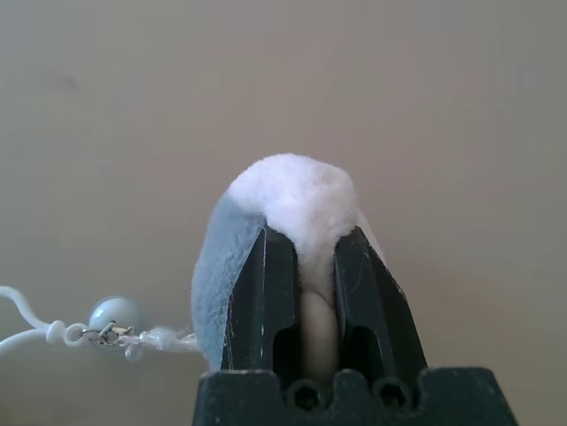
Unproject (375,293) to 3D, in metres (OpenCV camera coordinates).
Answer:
(0.021, 0.018, 0.087)

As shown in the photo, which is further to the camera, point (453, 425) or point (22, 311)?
point (22, 311)

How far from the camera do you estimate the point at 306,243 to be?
0.099 m

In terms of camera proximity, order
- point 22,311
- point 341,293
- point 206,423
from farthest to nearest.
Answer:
1. point 22,311
2. point 341,293
3. point 206,423

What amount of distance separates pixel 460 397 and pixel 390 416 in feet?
0.041

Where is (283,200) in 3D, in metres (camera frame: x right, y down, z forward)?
(0.000, -0.003, 0.104)

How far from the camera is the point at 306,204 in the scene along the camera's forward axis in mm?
102

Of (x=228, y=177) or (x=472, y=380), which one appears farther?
(x=228, y=177)

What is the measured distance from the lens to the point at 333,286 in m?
0.099

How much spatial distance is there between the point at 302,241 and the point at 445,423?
0.051m

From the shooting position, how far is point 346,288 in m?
0.088

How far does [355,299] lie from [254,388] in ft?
0.108

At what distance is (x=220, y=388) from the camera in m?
0.061

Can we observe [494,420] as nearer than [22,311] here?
Yes

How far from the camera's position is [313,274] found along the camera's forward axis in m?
0.098

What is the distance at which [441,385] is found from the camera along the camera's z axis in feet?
0.210

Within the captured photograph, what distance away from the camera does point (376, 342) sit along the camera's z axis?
77mm

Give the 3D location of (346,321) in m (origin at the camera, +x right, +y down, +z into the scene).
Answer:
(0.013, 0.023, 0.082)

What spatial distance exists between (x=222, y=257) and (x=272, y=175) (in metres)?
0.028

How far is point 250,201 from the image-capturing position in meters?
0.111

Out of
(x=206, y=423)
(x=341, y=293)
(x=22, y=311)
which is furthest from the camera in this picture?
(x=22, y=311)

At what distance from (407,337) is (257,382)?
0.111 ft
